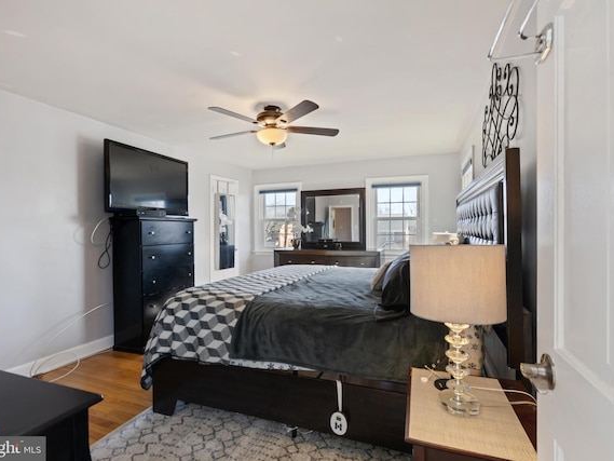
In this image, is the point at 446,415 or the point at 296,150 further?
the point at 296,150

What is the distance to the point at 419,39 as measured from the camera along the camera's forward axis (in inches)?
76.8

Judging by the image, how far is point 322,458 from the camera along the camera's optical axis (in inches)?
68.7

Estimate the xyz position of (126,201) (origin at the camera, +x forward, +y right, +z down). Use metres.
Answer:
(3.50, -1.95, -0.32)

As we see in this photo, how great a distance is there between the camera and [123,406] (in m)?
2.35

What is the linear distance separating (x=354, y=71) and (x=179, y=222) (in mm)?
2677

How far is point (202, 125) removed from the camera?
3601 millimetres

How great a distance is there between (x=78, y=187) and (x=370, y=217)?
13.0 ft

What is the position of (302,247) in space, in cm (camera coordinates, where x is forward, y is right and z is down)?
(570, -7, 31)

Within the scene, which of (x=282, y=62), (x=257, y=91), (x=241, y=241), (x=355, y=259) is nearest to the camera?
(x=282, y=62)

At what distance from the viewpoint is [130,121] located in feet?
11.4

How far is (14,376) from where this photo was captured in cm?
118

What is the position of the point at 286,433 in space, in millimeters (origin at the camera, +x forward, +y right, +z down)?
(1963, -125, 1251)

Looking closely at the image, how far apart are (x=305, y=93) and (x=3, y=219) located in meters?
2.78

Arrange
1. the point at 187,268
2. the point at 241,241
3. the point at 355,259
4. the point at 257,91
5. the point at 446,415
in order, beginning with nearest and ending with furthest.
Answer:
the point at 446,415
the point at 257,91
the point at 187,268
the point at 355,259
the point at 241,241

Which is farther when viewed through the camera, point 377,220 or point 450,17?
point 377,220

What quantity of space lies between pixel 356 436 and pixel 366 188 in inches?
161

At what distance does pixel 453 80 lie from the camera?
247cm

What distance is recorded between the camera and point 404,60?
2.19 meters

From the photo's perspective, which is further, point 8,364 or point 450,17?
point 8,364

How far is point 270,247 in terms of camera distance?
20.2 feet

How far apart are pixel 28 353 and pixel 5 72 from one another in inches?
91.9

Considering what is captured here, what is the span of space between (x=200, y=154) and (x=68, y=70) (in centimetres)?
254
